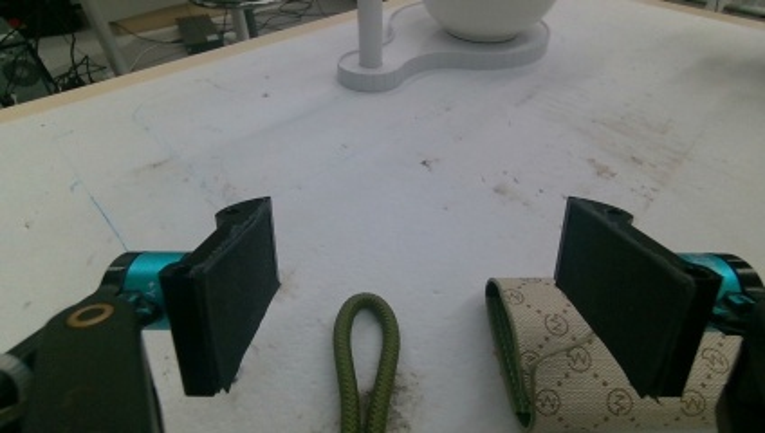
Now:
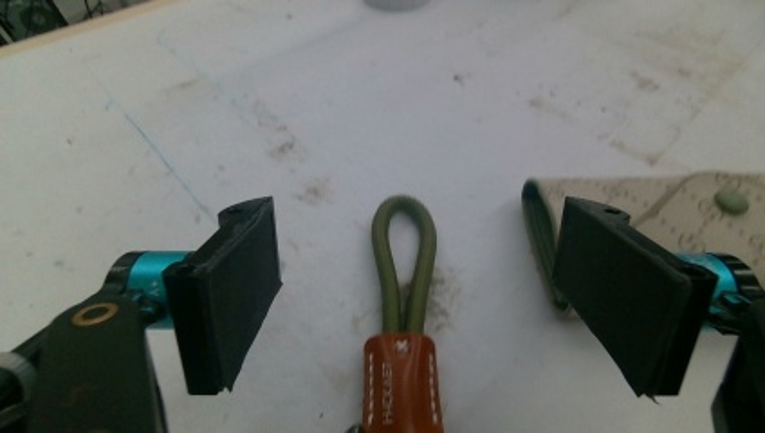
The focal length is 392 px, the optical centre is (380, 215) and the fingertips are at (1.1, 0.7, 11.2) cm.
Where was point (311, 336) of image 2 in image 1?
out of view
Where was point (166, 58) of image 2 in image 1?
[140, 136]
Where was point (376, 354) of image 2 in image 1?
out of view
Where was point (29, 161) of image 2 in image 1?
out of view
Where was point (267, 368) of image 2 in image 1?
out of view
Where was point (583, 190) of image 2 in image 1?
[542, 293]
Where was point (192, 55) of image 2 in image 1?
[165, 133]
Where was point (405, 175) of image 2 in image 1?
[370, 269]
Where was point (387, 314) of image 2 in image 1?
[345, 428]
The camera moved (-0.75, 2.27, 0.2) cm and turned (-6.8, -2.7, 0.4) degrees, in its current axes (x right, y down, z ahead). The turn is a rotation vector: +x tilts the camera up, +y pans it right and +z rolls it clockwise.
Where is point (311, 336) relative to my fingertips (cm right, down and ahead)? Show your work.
In image 1: out of view, so can't triangulate
Estimated depth ≈ 14.2 cm
Right of the camera = (x - centre x) · depth / focal length = (311 - 380) · 14.2 / 392 = -2.5 cm
Down from the camera = (y - centre y) · depth / focal length = (336 - 215) · 14.2 / 392 = 4.4 cm
Offset = (right, down, depth) - fingertips = (-2.5, 4.4, 14.2) - (1.1, 0.7, 11.2) = (-3.6, 3.7, 3.0) cm
Is that point where the fingertips would close? no
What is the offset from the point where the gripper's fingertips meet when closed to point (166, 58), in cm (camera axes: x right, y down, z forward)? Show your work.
In image 1: (140, 136)
Lens distortion: small
With the camera's turn undone = (140, 136) rotated by (6.8, 2.7, -0.4) degrees = (157, 91)
Disparity in y = 91 - 58 = 33 px
Pixels from centre = 91 - 215 = -124 px
Depth = (focal length · move down - pixels from centre · move ahead) / disparity = (392 · 2.27 - (-124) · 0.2) / 33 = (889.84 - (-24.8)) / 33 = 914.64 / 33 = 27.7 cm
Right of the camera ≈ -15.3 cm
Down from the camera ≈ -11.2 cm
Offset = (right, down, depth) - fingertips = (-15.3, -11.2, 27.7) - (1.1, 0.7, 11.2) = (-16.4, -11.9, 16.5) cm
Is that point where the fingertips would close? no
